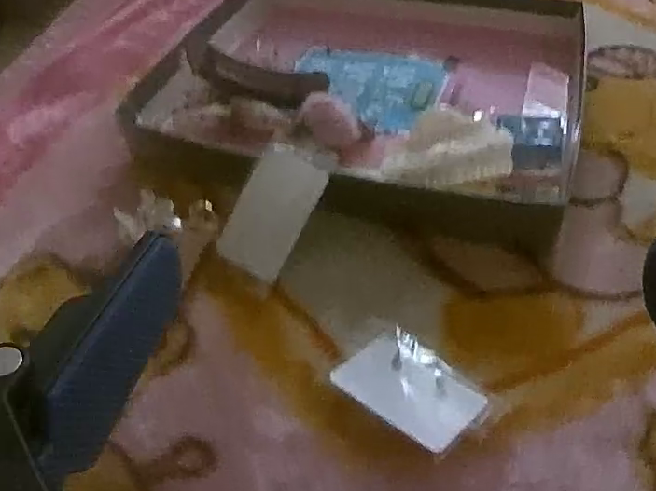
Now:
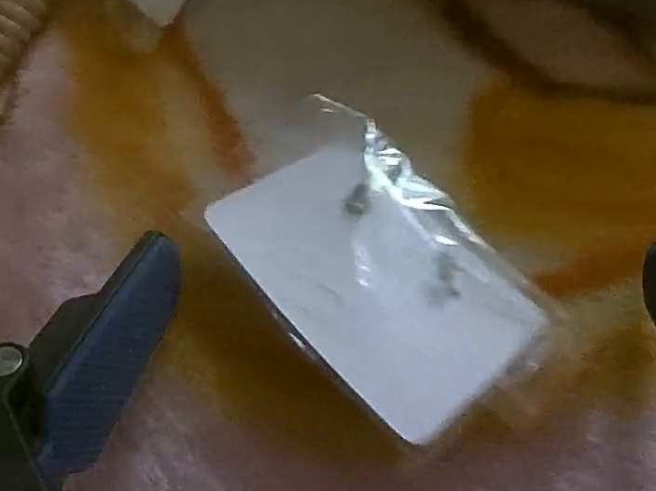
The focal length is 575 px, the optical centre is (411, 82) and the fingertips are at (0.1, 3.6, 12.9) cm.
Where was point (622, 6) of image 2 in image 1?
[520, 242]
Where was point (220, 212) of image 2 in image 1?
[334, 377]
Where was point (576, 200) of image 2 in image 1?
[500, 347]
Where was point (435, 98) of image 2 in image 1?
[424, 308]
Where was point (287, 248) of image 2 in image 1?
[372, 385]
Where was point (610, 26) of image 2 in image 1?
[515, 252]
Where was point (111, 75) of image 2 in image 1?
[250, 315]
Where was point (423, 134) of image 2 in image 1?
[422, 327]
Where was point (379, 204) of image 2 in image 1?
[407, 362]
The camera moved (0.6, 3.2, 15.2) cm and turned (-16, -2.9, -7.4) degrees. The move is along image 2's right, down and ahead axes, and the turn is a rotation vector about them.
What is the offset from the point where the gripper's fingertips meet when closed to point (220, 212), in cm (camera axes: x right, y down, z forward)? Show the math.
In image 1: (334, 377)
Lens distortion: too large to triangulate
Depth by eye ≈ 10.9 cm
Right of the camera ≈ -3.8 cm
Down from the camera ≈ 2.6 cm
From the fingertips = (right, down, depth) − fingertips = (-3.8, 2.6, 10.9) − (0.1, 3.6, 12.9) = (-3.9, -1.0, -2.0) cm
Would closing now pinch that exact spot? maybe
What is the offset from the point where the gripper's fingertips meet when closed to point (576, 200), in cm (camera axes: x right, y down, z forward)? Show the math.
In image 1: (500, 347)
Lens distortion: significant, but it mostly cancels in the depth
Corrected for the turn = (500, 347) rotated by (16, 2.9, 7.4) degrees = (499, 182)
Shift in x = 499 − 576 = -77 px
Pixels from centre = 499 − 411 = 88 px
Depth = (focal length × move right − pixels from centre × move ahead) ÷ shift = (575 × 0.6 − 88 × 15.2) ÷ (-77) = (345 − 1337.6) ÷ (-77) = -992.6 ÷ (-77) = 12.9 cm
Right of the camera ≈ 3.9 cm
Down from the camera ≈ 2.8 cm
From the fingertips = (right, down, depth) − fingertips = (3.9, 2.8, 12.9) − (0.1, 3.6, 12.9) = (3.8, -0.8, 0.0) cm
Would closing now pinch that exact spot? maybe
